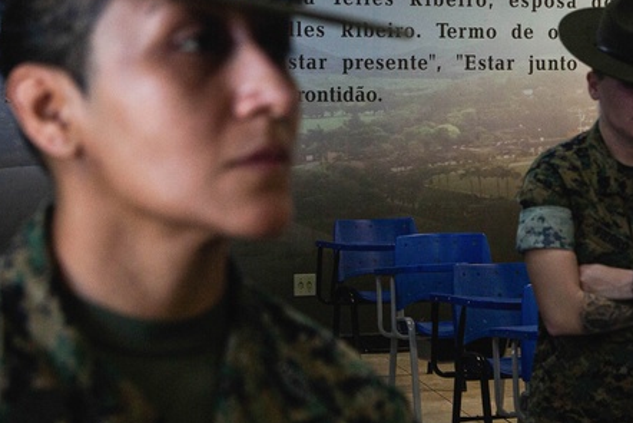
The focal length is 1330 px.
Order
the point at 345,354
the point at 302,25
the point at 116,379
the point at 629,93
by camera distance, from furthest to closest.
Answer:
the point at 302,25
the point at 629,93
the point at 345,354
the point at 116,379

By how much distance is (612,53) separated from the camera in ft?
9.51

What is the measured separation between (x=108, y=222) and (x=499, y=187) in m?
8.28

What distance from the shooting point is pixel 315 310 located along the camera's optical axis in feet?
29.2

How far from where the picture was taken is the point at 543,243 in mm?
2859

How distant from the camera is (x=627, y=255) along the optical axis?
2858 mm

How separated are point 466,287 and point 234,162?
15.4 ft

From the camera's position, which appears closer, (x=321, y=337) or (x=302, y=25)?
(x=321, y=337)

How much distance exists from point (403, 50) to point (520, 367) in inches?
163

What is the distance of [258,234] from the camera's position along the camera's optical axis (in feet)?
2.79

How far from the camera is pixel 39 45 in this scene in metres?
0.87

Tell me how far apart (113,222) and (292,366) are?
0.16 metres

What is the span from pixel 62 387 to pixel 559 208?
2178 millimetres

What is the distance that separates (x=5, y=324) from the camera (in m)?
0.81

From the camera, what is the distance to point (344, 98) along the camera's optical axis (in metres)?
8.79

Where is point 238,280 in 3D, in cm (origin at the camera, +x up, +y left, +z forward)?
(-5, 5, 94)

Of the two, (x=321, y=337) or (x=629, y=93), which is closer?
(x=321, y=337)

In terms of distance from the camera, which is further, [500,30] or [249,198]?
[500,30]

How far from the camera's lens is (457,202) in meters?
8.98

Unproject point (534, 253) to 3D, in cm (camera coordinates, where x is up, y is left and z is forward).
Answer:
(-9, -47, 287)

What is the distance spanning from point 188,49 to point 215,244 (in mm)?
131

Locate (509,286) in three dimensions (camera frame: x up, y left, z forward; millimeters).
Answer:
(-312, -807, 5546)

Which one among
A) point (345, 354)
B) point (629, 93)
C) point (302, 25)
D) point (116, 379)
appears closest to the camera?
point (116, 379)
